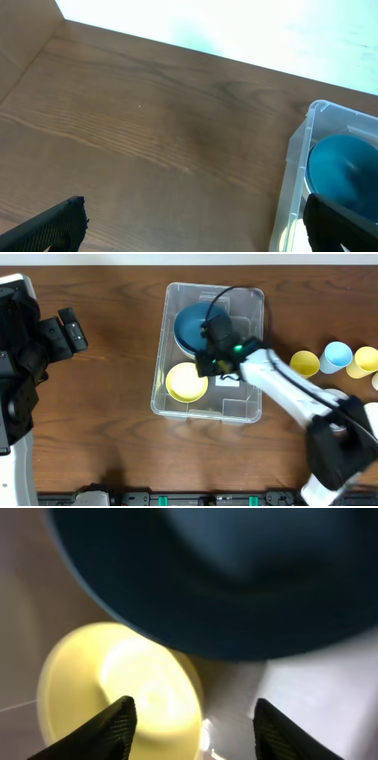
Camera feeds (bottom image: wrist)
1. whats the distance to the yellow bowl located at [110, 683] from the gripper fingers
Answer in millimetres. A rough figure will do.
about 122 millimetres
